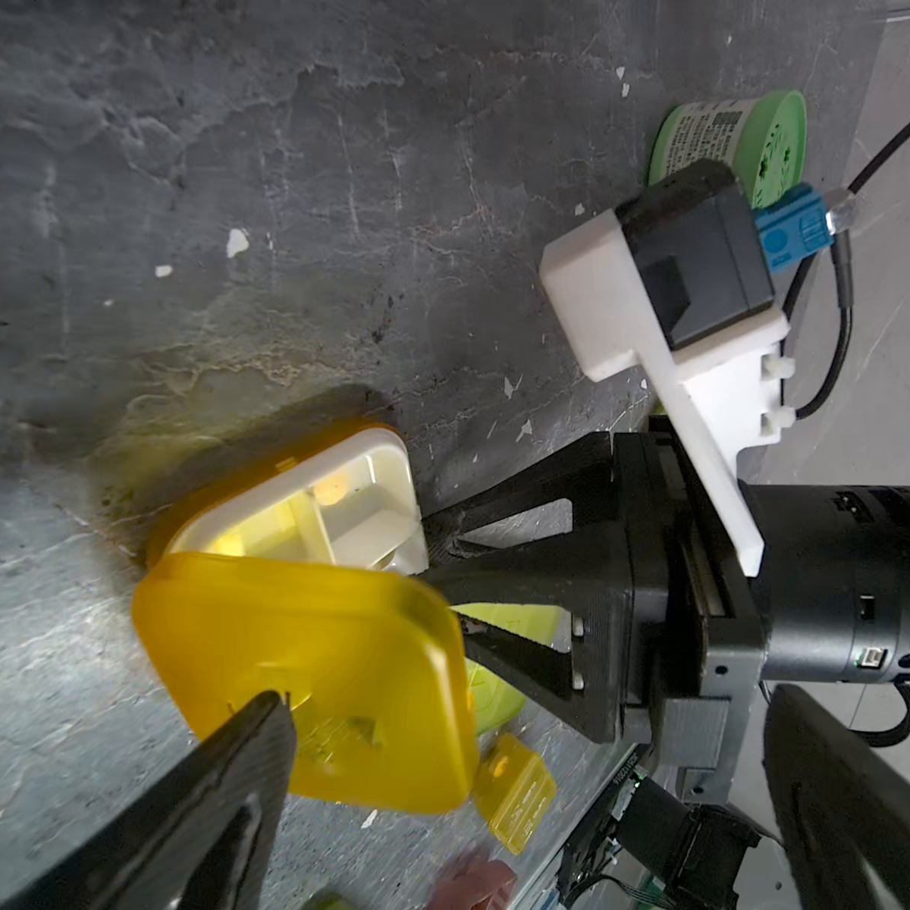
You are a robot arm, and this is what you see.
How far must I push the gripper forward so the fingertips line up with the green-lidded jar @ column 749, row 134?
Answer:
180 mm forward.
How far is the green-lidded jar @ column 749, row 134 displaced sideways from the gripper fingers?
Answer:
Something like 93 mm to the right.
How far up or down in the gripper frame must the TCP shift to be aligned with the green-lidded jar @ column 749, row 134?
Answer:
97 mm up.
